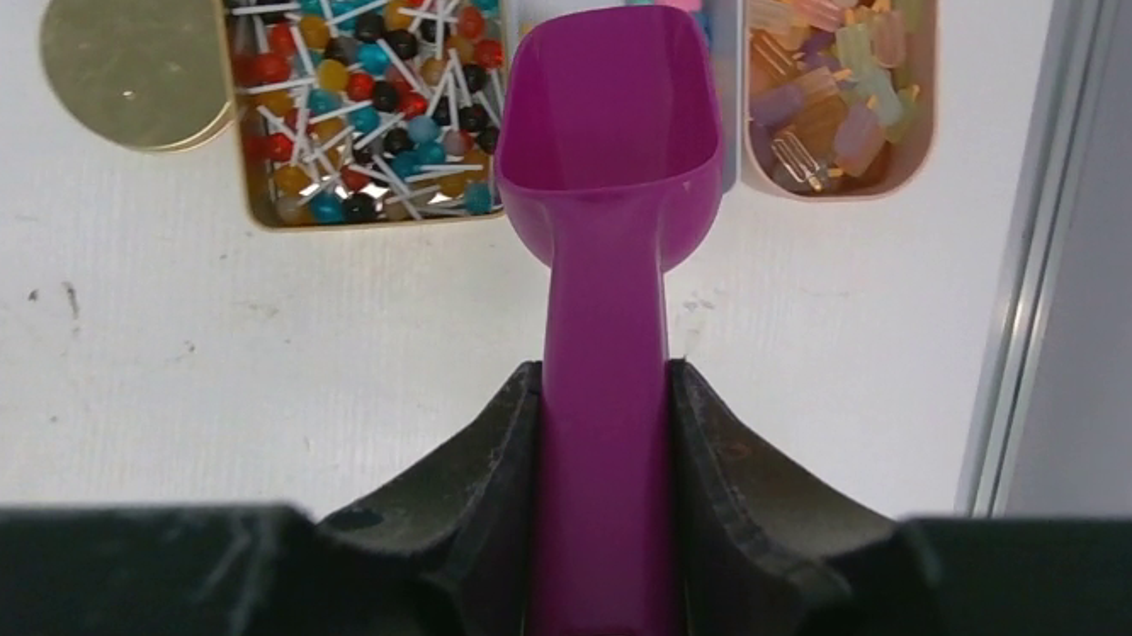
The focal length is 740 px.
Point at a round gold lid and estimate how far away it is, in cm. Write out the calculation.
Pixel: (130, 19)
Edge pixels: (44, 66), (222, 46)
Apparent span = √((222 − 44)² + (66 − 46)²) = 179 px
Physical span ≈ 7.6 cm
Distance = focal length × physical span ÷ apparent span = 740 × 7.6 ÷ 179 = 31.4 cm
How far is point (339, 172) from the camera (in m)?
0.34
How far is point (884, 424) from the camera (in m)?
0.43
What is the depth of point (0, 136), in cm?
32.8
